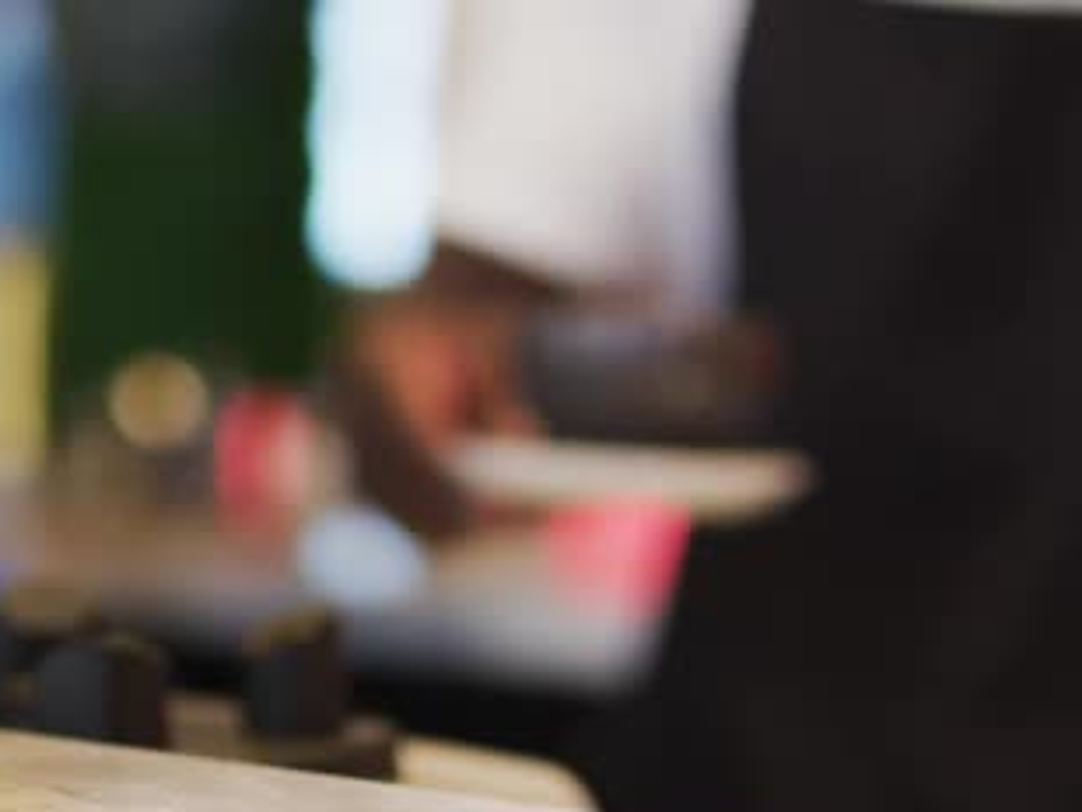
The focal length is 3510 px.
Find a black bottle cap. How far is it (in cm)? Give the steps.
Pixel: (103, 691)
Endpoints: (33, 687), (166, 698)
Size in the image = sqrt((166 - 33)^2 + (698 - 687)^2) = 133 px
Physical size: about 5.0 cm
Distance from the camera = focal length * physical size / size in the image = 3510 * 5.0 / 133 = 132.0 cm
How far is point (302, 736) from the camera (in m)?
1.343
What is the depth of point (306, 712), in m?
1.344
